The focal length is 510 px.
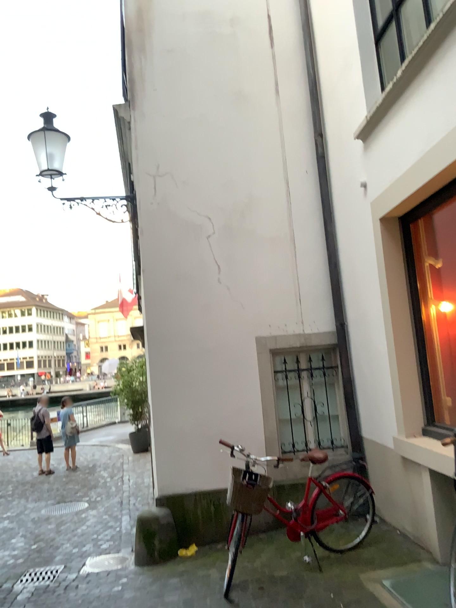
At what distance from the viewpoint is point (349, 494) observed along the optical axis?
14.6 ft

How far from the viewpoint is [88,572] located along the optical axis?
450cm

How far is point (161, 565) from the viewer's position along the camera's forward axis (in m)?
4.49

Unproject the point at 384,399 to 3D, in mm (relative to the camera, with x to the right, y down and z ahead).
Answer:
(1451, 934, 4676)

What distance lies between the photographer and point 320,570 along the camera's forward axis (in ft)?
13.0

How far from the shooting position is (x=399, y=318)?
4.48 meters

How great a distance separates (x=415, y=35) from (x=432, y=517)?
3.82 m

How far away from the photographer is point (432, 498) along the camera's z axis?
388 cm

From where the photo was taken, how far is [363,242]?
484 cm

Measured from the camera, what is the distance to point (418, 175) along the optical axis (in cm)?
370

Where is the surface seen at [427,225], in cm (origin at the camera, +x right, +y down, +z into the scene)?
(177, -63, 448)

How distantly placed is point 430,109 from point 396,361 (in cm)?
210

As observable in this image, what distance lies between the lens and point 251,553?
442 cm

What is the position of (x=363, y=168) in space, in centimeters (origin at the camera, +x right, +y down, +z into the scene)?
(126, -119, 472)
